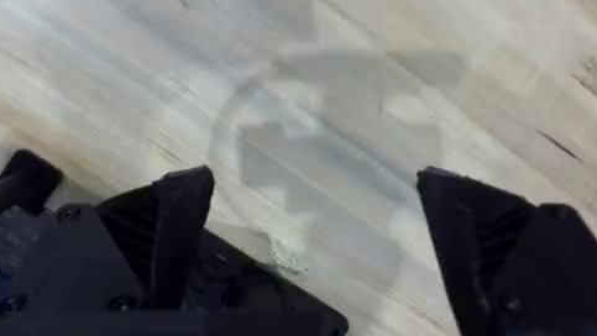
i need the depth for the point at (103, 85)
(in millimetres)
It's 417mm away.
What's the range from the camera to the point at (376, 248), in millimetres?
It's 468mm away.
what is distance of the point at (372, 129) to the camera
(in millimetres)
434mm, roughly.
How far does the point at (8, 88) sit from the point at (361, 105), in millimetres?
Estimated: 323mm.
